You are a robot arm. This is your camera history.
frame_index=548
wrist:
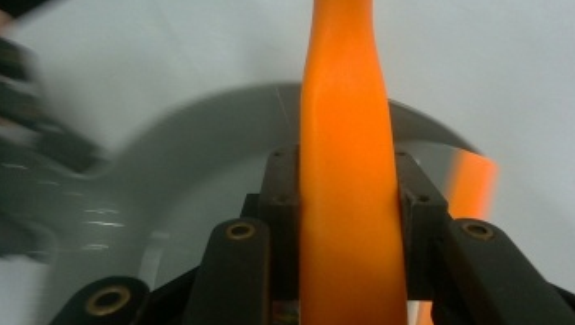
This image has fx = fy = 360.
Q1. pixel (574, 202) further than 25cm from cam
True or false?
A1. false

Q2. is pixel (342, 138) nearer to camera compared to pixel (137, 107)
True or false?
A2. true

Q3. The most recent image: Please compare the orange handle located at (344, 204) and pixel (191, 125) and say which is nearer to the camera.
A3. the orange handle located at (344, 204)

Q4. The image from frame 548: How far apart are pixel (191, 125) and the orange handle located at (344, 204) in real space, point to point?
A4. about 10.0cm

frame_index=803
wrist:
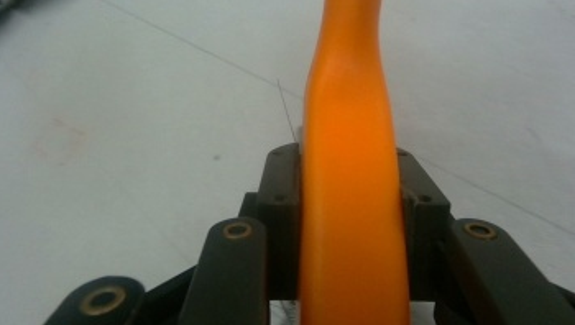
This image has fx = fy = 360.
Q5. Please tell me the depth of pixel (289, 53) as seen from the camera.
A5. about 18.9cm

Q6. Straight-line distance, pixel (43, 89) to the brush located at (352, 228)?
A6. about 28.8cm

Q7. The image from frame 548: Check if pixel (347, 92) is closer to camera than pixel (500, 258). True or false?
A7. false

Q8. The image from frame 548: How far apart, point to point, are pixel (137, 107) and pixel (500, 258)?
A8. about 20.7cm

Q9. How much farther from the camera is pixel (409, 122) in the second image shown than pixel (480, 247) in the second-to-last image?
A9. 8.3cm

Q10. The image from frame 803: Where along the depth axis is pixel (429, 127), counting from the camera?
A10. about 14.2cm

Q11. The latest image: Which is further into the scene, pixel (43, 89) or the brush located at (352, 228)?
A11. pixel (43, 89)

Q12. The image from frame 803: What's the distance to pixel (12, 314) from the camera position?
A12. about 19.5cm

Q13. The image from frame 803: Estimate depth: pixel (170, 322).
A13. about 6.5cm

